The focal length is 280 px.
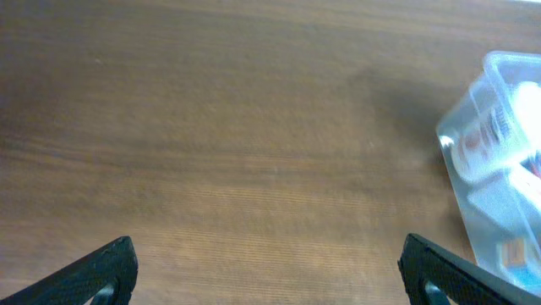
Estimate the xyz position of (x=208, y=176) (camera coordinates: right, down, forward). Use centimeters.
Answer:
(-6.3, 2.4, 27.8)

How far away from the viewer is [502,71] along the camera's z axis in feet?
0.87

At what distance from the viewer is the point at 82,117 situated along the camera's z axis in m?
0.30

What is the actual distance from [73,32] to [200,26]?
0.548ft

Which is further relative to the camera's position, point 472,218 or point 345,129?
point 345,129

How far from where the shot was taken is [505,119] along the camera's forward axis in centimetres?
23.8

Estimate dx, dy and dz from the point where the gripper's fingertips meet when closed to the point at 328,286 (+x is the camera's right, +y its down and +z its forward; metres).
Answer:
(0.051, 0.082, 0.141)

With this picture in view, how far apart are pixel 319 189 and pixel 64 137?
27.1 cm

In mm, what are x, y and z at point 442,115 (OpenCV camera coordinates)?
(221, -48, 351)

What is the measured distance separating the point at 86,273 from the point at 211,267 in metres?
0.18

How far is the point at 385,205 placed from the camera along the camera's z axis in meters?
0.28

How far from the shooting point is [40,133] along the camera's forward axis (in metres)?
0.28

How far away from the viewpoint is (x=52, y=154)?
273 millimetres

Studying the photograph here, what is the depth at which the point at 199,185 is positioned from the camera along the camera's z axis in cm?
27.2

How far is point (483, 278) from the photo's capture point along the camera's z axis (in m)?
0.06

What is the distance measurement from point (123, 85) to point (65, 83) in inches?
2.60

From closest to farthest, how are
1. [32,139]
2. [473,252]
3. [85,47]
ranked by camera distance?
[473,252]
[32,139]
[85,47]

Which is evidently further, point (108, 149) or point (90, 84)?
point (90, 84)

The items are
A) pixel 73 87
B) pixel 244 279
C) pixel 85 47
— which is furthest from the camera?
pixel 85 47

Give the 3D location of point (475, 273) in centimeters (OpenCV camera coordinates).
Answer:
(5.0, 2.9, 6.6)

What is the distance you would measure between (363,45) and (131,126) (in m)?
0.34

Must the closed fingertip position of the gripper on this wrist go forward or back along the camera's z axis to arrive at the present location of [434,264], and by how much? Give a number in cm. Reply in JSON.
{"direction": "back", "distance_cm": 1.8}

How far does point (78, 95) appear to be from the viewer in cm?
31.3

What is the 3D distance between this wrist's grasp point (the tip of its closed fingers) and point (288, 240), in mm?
166

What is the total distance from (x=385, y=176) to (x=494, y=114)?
4.43 inches

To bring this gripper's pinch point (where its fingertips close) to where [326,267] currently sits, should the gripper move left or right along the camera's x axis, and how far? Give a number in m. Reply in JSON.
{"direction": "right", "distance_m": 0.051}

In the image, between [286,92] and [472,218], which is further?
[286,92]
